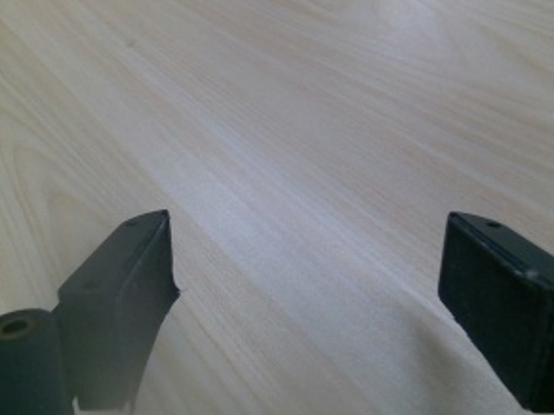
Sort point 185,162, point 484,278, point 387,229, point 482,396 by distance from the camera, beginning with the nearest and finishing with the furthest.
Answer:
point 484,278
point 482,396
point 387,229
point 185,162

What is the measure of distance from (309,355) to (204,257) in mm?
51

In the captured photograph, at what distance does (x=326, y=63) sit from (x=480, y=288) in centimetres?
13.8

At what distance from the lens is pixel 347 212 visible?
0.491ft

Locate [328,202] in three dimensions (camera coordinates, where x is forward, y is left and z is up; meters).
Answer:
(0.153, -0.019, 0.002)

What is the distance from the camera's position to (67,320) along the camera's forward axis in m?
0.066

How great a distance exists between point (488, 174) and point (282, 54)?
10.9 centimetres

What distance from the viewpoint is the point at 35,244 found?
16.7 cm

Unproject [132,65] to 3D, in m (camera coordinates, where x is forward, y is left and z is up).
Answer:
(0.218, 0.077, 0.075)

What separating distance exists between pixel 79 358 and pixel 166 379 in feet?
0.222

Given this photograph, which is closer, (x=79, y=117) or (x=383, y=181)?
(x=383, y=181)

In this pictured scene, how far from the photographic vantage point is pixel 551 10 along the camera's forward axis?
0.185 metres

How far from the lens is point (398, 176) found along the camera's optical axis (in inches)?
6.04

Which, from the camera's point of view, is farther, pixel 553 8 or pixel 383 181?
pixel 553 8

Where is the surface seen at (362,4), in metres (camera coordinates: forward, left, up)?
(0.209, -0.043, 0.102)

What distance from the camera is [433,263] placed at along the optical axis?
0.134m

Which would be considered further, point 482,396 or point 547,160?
point 547,160

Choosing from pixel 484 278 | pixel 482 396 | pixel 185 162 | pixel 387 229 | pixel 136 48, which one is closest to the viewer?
pixel 484 278

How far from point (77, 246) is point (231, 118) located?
8.4 cm

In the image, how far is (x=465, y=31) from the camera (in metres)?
0.187

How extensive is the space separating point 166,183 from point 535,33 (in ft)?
0.558

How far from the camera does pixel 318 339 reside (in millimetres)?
127

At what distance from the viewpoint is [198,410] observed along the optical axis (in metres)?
0.122
